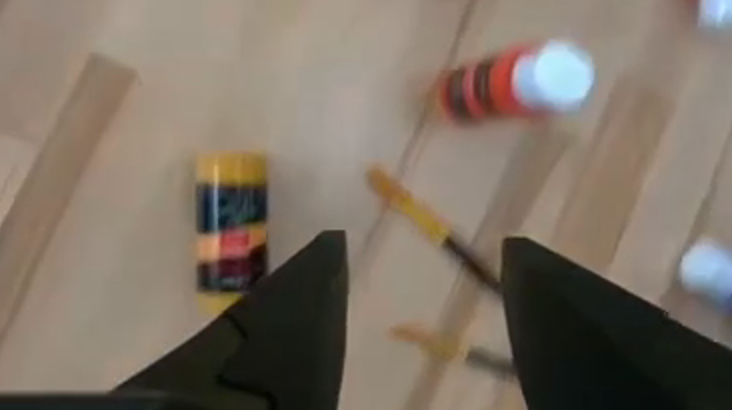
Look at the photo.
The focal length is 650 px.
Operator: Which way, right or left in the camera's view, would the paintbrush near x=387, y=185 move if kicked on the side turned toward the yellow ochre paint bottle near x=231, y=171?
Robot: right
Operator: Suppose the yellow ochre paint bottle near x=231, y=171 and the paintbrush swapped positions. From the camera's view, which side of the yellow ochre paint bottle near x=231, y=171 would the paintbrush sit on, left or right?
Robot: left
